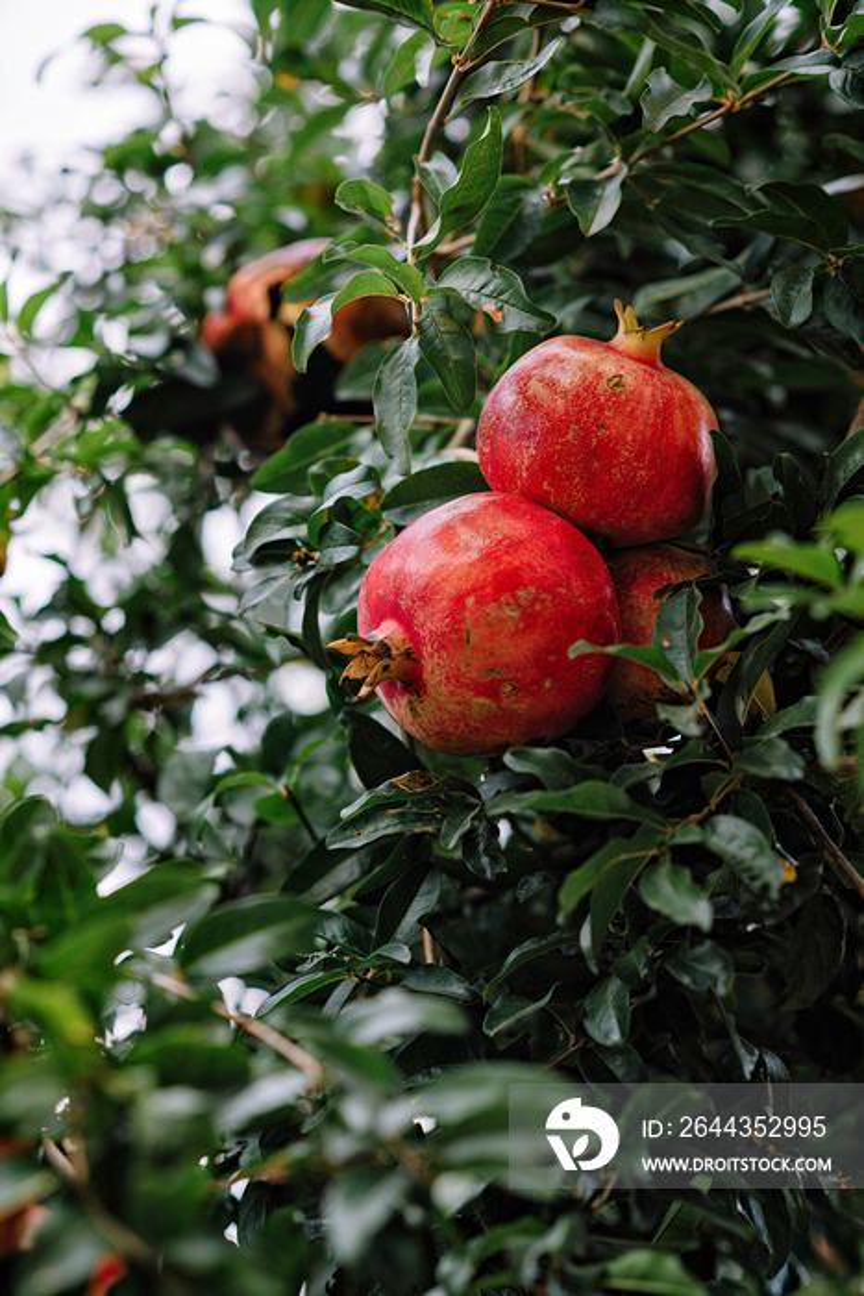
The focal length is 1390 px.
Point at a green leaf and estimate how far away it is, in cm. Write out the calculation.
Position in the image: (578, 802)
Edge pixels: (491, 800), (661, 815)
Apparent size = √((661 − 491)² + (815 − 800)²) = 171 px
True size ≈ 5.5 cm
Depth = focal length × true size / apparent size = 1390 × 5.5 / 171 = 44.7 cm
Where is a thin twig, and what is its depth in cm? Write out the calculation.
Position in the image: (248, 1028)
Edge pixels: (148, 972), (322, 1072)
Apparent size = √((322 − 148)² + (1072 − 972)²) = 201 px
True size ≈ 5.7 cm
Depth = focal length × true size / apparent size = 1390 × 5.7 / 201 = 39.4 cm
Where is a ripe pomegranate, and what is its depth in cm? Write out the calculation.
Position in the image: (485, 624)
Edge pixels: (359, 695), (600, 558)
Apparent size = √((600 − 359)² + (695 − 558)²) = 277 px
True size ≈ 10.0 cm
Depth = focal length × true size / apparent size = 1390 × 10.0 / 277 = 50.2 cm
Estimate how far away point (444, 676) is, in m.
0.502
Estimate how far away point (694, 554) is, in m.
0.557
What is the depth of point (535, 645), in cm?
49.2
